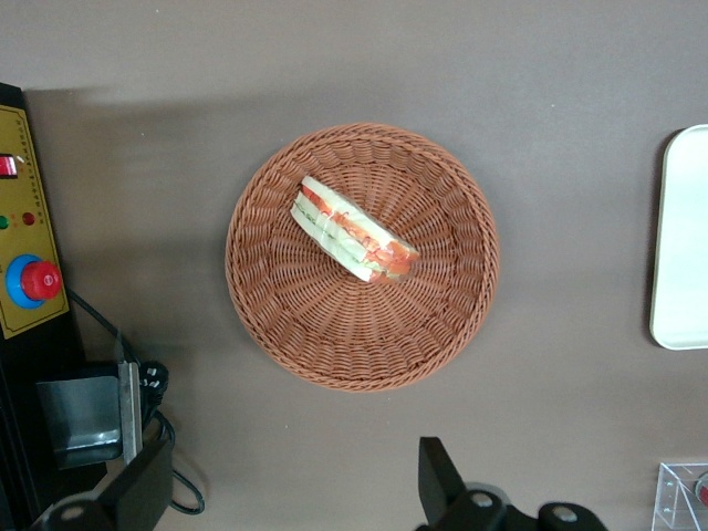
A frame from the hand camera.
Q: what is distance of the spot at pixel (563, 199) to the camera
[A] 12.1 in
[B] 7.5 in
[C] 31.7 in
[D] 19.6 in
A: D
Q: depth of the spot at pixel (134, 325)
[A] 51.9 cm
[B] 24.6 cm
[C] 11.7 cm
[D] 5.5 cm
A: A
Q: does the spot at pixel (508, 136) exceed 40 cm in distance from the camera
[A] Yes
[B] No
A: A
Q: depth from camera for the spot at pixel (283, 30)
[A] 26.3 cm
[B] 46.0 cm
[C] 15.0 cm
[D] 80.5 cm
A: B
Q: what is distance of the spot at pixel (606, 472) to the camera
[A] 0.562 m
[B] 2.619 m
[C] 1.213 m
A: A
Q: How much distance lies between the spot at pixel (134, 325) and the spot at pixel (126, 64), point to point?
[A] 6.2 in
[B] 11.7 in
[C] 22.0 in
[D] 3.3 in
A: B
